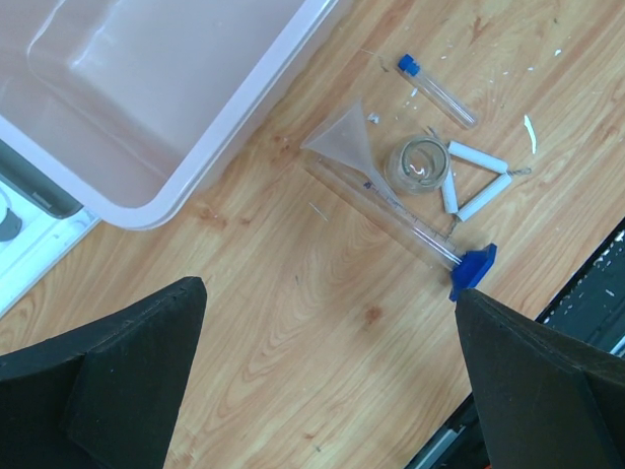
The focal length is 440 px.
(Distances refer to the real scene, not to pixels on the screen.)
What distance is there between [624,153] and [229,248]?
355 millimetres

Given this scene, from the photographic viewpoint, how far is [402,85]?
0.375 metres

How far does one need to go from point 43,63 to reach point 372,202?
296 millimetres

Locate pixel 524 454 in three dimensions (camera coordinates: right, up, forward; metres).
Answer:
(0.046, -0.048, 0.093)

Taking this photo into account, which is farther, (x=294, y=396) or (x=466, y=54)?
(x=294, y=396)

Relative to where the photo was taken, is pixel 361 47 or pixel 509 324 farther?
pixel 361 47

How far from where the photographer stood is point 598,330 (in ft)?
1.237

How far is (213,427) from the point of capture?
0.414 meters

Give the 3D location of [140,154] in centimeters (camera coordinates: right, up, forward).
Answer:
(-13.9, 6.4, 35.9)

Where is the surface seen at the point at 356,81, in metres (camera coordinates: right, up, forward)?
(0.038, 0.132, 0.377)

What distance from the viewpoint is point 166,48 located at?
38.5 centimetres

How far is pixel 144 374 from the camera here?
10.5cm

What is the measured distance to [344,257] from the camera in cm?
39.1

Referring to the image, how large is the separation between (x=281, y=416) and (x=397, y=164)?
0.835ft

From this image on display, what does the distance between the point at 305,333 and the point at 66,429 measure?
33.1 centimetres

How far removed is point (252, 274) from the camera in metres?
0.399

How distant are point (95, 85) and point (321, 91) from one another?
0.653 feet

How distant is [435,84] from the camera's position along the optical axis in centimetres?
37.1

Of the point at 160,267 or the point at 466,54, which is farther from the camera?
the point at 160,267

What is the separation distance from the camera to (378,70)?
37.5 cm

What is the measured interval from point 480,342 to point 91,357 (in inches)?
3.81
